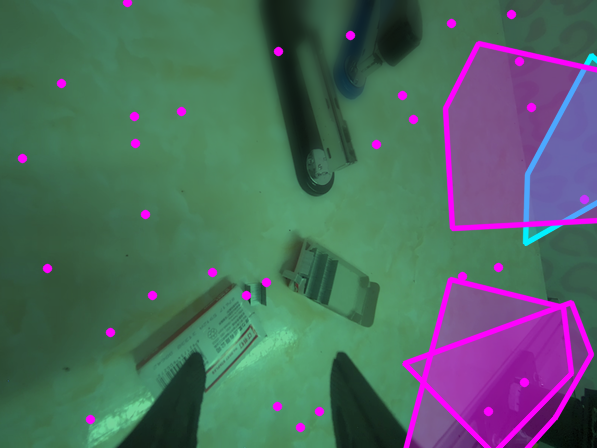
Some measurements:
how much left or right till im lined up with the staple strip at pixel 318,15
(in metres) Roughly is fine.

right: 0.04 m

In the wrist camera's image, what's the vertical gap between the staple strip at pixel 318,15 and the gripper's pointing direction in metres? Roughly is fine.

up: 0.13 m

